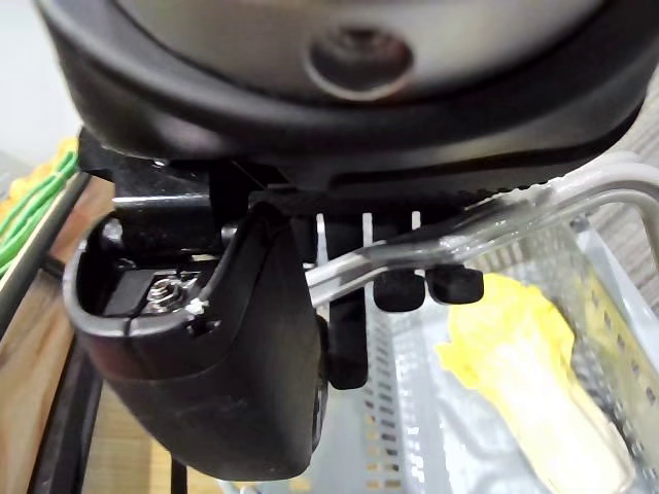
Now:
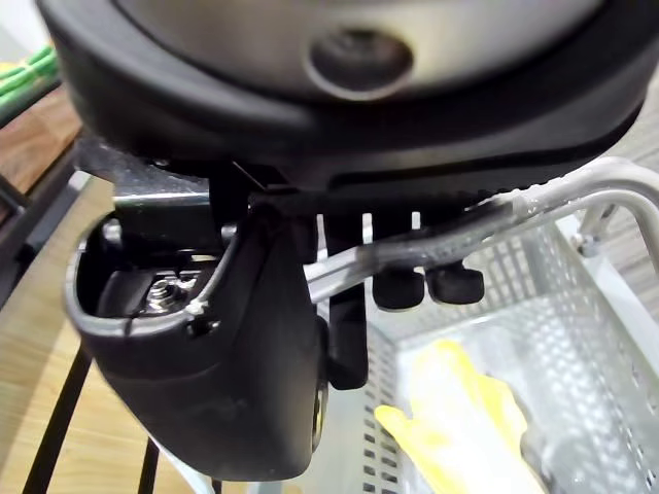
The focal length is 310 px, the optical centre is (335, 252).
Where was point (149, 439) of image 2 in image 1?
hidden
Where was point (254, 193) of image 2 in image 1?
on the gripper
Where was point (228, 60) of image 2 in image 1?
on the gripper
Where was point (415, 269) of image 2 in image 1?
on the gripper
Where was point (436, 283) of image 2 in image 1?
on the gripper
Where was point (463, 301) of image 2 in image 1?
on the gripper
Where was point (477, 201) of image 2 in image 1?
on the gripper
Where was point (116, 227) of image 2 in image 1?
on the gripper
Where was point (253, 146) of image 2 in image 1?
on the gripper
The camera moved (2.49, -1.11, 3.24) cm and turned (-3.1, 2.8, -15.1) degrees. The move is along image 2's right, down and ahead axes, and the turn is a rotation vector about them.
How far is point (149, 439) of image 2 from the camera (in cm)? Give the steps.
In image 1: hidden, so can't triangulate
Depth ≈ 31.2 cm
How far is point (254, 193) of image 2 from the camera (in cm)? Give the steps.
In image 1: it moves with the camera, so can't triangulate
Depth ≈ 7.0 cm
